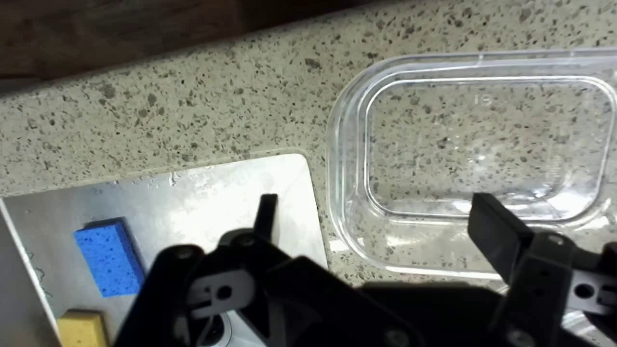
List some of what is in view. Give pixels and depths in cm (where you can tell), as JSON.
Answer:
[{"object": "clear lunch box", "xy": [473, 152]}, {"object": "sink", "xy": [193, 203], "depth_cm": 48.2}]

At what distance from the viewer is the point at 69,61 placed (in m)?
1.24

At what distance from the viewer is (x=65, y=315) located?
1.955 ft

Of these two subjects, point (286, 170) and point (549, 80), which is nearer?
point (549, 80)

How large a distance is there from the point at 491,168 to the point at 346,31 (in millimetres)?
138

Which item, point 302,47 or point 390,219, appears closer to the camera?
point 302,47

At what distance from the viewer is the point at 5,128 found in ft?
1.03

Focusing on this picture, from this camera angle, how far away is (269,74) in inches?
10.12

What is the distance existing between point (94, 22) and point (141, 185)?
3.246ft

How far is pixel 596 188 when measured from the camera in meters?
0.24

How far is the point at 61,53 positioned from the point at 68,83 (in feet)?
3.99

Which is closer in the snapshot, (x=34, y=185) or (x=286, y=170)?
(x=286, y=170)

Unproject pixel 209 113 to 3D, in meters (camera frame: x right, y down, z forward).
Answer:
(-0.079, -0.047, 0.275)

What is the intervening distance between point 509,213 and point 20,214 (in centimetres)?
67.8

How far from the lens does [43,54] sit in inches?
49.46

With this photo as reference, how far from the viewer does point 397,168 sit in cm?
25.9

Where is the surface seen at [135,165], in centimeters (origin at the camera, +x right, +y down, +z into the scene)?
(-14.9, -0.8, 30.1)

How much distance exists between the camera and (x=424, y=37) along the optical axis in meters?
0.23
